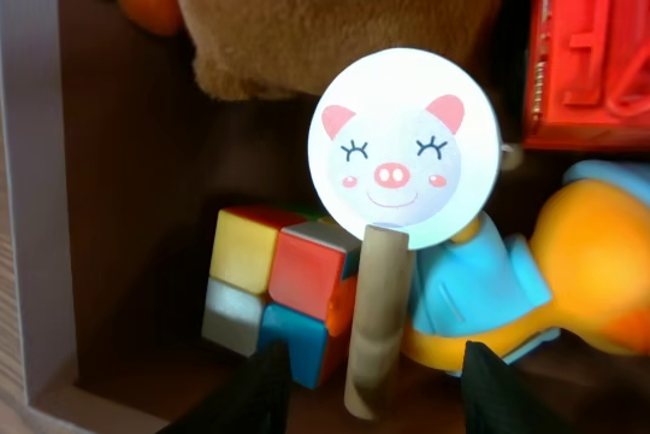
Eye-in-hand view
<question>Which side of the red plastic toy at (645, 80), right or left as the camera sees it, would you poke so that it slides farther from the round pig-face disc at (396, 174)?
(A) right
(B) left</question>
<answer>(B) left</answer>
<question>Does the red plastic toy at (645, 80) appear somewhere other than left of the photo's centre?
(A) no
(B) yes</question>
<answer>(B) yes</answer>
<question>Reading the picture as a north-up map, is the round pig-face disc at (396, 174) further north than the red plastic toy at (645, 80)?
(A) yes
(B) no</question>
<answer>(B) no</answer>
